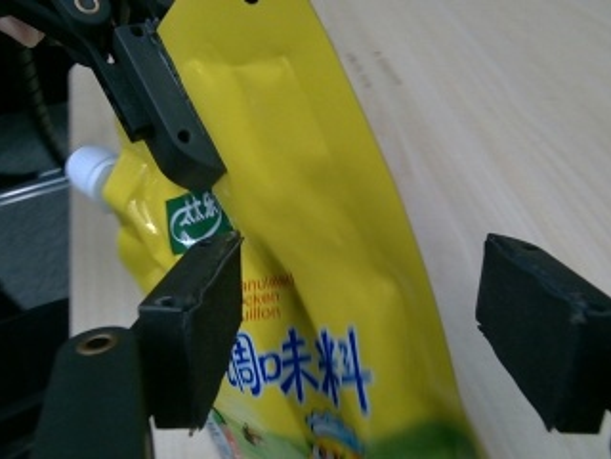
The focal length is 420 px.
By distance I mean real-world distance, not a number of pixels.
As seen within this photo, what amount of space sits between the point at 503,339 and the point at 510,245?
0.020 metres

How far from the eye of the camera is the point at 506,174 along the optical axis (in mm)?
300

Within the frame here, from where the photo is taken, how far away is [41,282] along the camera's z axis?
1013mm

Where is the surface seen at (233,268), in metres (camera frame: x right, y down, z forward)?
(-0.016, 0.009, 0.094)

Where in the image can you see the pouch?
(317, 192)

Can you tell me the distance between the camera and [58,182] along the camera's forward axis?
3.797ft

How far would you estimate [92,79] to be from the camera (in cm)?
40.9

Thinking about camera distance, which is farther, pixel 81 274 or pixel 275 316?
pixel 81 274

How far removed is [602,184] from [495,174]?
7.3 cm

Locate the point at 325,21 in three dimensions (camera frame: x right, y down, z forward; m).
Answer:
(0.021, -0.210, 0.418)

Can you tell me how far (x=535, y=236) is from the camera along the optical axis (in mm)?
273

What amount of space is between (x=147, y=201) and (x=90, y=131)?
0.260m

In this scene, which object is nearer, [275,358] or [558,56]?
[275,358]

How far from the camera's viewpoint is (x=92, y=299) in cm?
28.7

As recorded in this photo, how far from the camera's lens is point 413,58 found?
1.232ft

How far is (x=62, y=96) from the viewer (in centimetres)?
109.0

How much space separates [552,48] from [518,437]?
329mm

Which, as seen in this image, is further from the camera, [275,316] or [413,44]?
[413,44]
